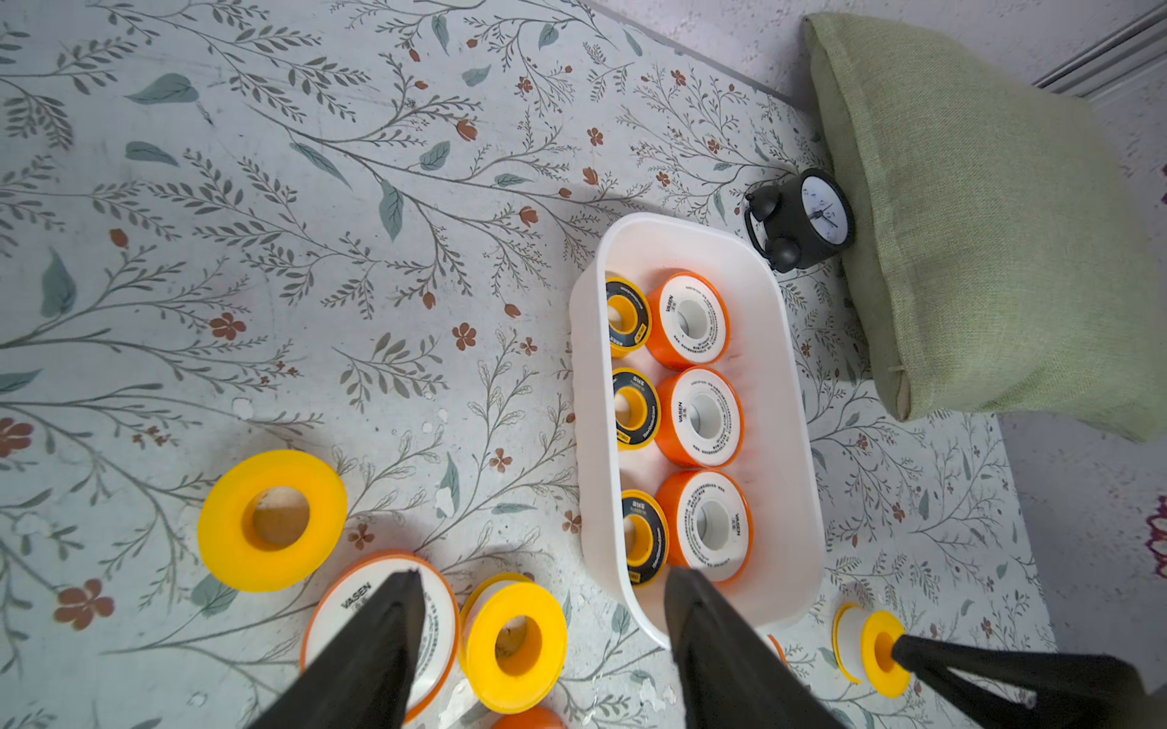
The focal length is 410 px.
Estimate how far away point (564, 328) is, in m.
0.298
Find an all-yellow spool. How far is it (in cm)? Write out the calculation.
Pixel: (253, 565)
Edge pixels: (219, 479), (323, 562)
Size in the image = sqrt((323 - 219)^2 + (562 - 479)^2) = 133 px
Physical size ≈ 5.8 cm
Distance = focal length * physical size / size in the image = 410 * 5.8 / 133 = 17.9 cm
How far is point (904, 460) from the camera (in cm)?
44.5
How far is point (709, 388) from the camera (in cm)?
31.4
